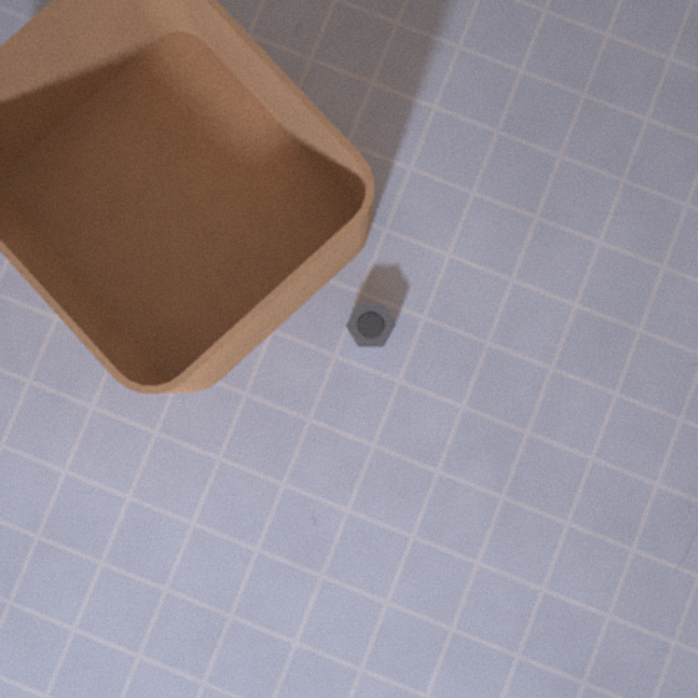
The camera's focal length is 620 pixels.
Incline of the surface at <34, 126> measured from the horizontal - 90°
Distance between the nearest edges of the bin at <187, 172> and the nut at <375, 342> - 0.7 in
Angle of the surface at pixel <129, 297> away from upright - 90°
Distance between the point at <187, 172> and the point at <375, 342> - 4.6 in
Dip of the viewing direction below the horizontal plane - 87°
